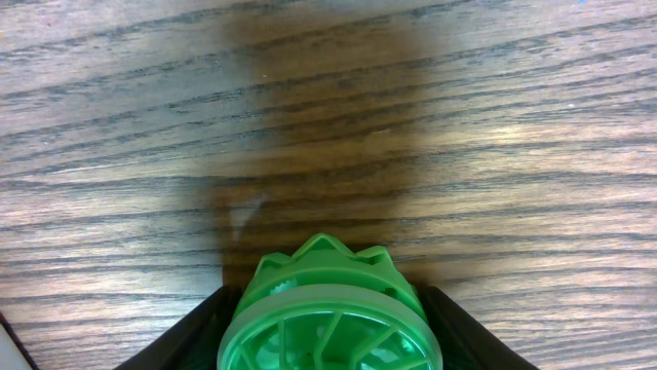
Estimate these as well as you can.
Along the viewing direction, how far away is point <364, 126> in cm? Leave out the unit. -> 7.7
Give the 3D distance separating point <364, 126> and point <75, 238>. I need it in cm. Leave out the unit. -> 8.1
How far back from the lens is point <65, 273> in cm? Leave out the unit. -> 9.1
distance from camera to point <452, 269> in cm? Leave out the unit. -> 9.4
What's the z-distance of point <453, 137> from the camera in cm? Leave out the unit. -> 7.9
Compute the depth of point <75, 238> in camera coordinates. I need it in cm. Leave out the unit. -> 8.7
